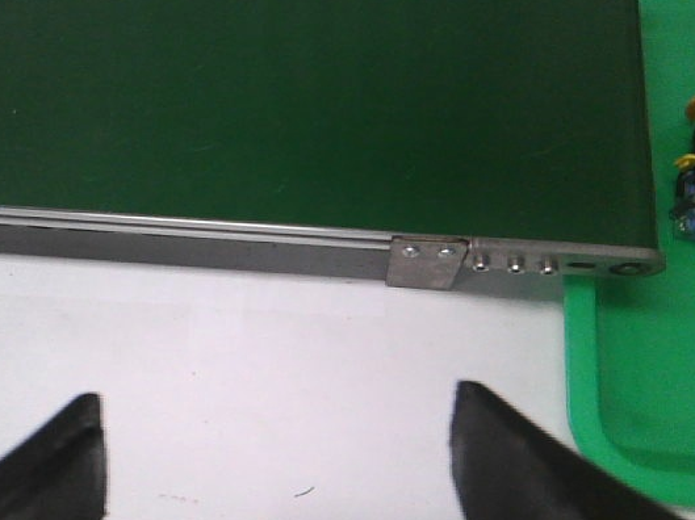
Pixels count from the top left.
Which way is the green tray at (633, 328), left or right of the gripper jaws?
right
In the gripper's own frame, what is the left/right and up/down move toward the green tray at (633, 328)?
17.4 centimetres to the right and 7.5 centimetres down.
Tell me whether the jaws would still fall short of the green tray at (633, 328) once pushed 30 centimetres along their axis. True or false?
False.
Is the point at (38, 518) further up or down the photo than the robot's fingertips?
Down.
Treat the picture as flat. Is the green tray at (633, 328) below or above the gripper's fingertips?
Above.
